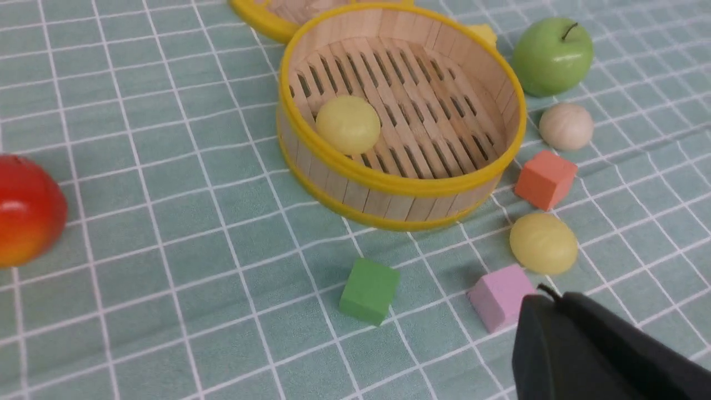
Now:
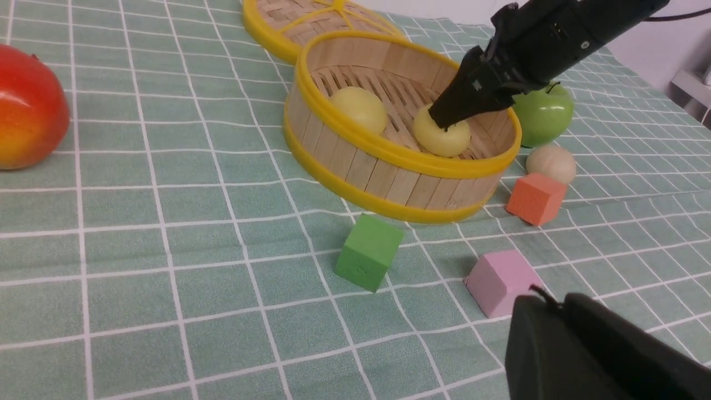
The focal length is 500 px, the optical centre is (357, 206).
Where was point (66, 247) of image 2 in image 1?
[91, 333]
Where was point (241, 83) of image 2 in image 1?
[230, 86]
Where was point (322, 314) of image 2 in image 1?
[328, 362]
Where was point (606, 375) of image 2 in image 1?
on the gripper
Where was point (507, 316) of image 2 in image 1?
[512, 326]
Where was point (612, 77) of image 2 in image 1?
out of view
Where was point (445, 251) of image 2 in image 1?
[448, 261]
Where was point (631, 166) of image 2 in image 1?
[663, 95]
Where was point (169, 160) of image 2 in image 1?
[170, 210]
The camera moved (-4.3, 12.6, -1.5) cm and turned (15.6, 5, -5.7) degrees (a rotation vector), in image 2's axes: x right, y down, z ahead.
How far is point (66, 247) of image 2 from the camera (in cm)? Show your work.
Same point in image 1: (91, 333)
Lens distortion: small
Without the rotation = (91, 333) rotated by (-15.6, -5, 5.7) degrees = (-24, 470)
Disparity in y = 470 − 247 = 223 px
Pixels from centre = 470 − 206 = 264 px
Depth = (focal length × move down − pixels from centre × move ahead) ÷ disparity = (500 × 12.6 − 264 × (-1.5)) ÷ 223 = (6300 − (-396)) ÷ 223 = 6696 ÷ 223 = 30.0 cm
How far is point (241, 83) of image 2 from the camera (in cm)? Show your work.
Same point in image 1: (230, 86)
Lens distortion: small
Without the rotation = (230, 86) rotated by (-15.6, -5, 5.7) degrees = (193, 209)
Disparity in y = 209 − 83 = 126 px
Pixels from centre = 209 − 206 = 3 px
Depth = (focal length × move down − pixels from centre × move ahead) ÷ disparity = (500 × 12.6 − 3 × (-1.5)) ÷ 126 = (6300 − (-4.5)) ÷ 126 = 6304.5 ÷ 126 = 50.0 cm
